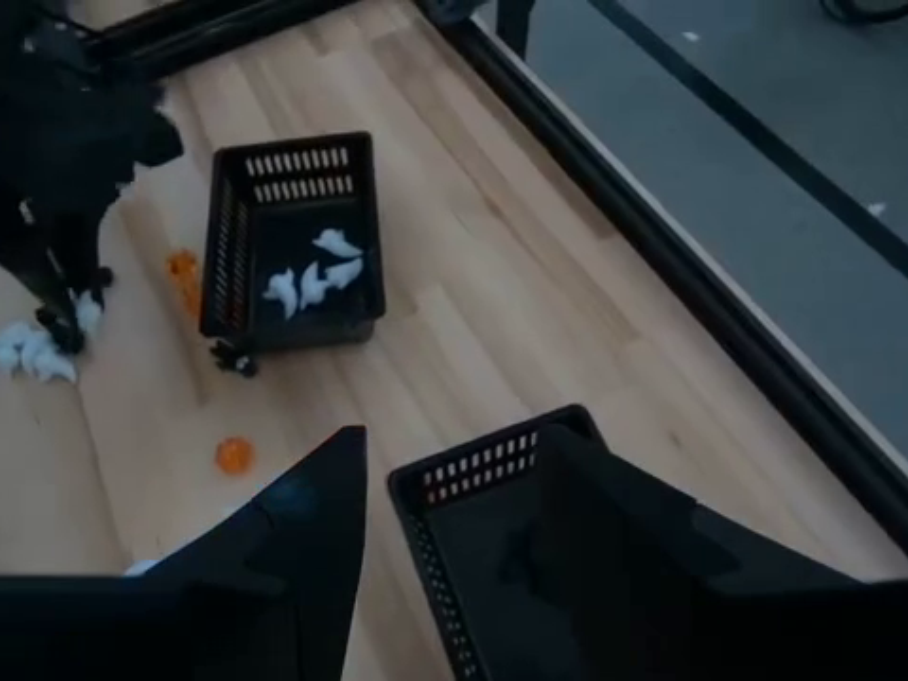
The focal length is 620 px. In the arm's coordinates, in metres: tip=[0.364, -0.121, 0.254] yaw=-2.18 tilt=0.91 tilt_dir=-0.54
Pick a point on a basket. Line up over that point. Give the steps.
Basket: pixel (294, 188)
Spot straight below the gripper: (458, 622)
Gap right in the image ≈ -0.105 m
Gap up in the image ≈ 0.292 m
Image right, in the arm's axes = (cos(yaw), sin(yaw)) = (cos(-2.18), sin(-2.18)) = (-0.572, -0.820)
Image up, in the arm's axes = (-sin(yaw), cos(yaw)) = (0.820, -0.572)
Move = gap right × image right + gap up × image up = -0.105 × (-0.572, -0.820) + 0.292 × (0.820, -0.572) = (0.299, -0.081) m
New position = tip + move = (0.364, -0.121) + (0.299, -0.081) = (0.663, -0.202) m
Length of the move = √(0.299² + (-0.081)²) = 0.310 m
Already lined up (within 0.02 m)? 0.310 ≥ 0.02, so no
